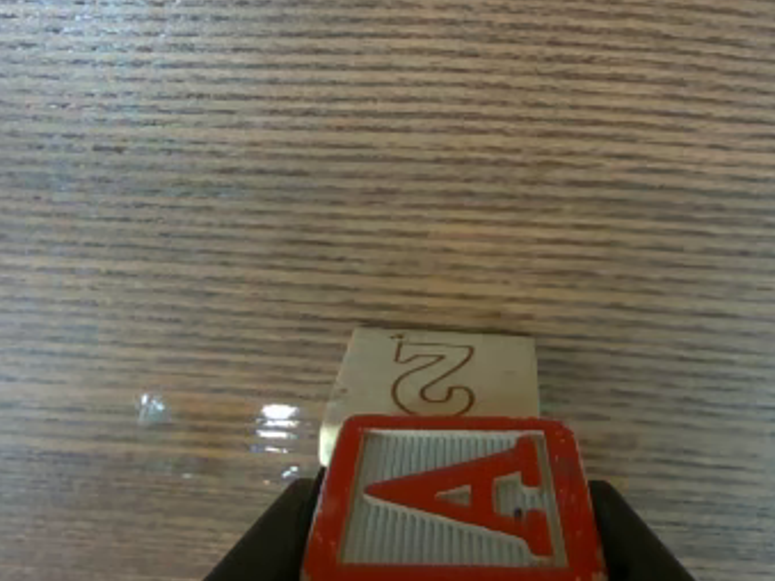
- the block at pixel (456, 522) distance from lens: 7.7cm
